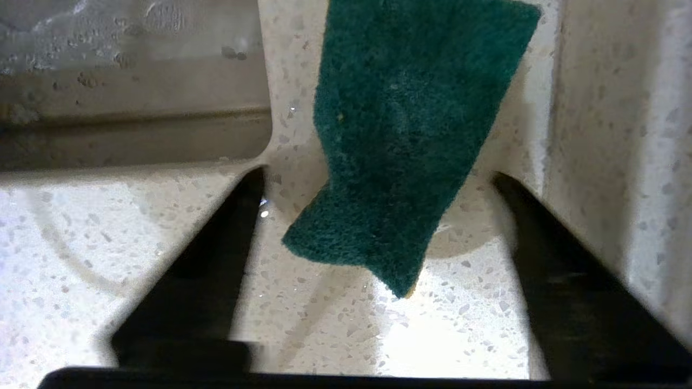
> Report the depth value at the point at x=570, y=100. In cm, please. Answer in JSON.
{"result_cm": 11}
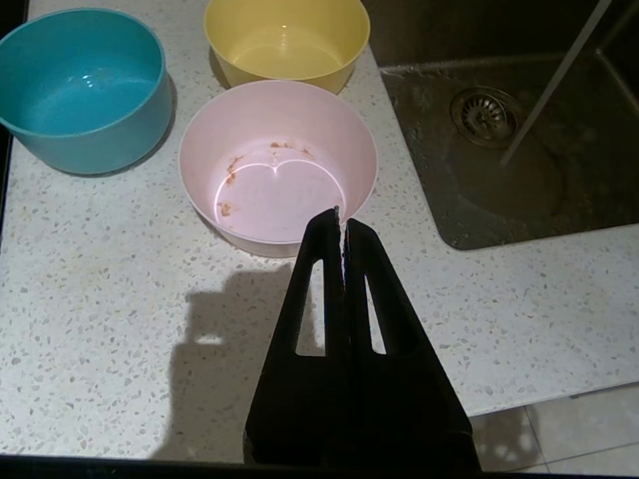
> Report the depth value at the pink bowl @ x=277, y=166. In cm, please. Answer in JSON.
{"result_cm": 31}
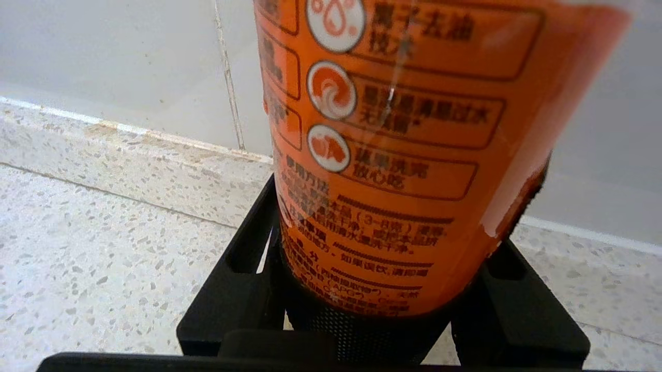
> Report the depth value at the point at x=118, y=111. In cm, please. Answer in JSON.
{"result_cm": 19}
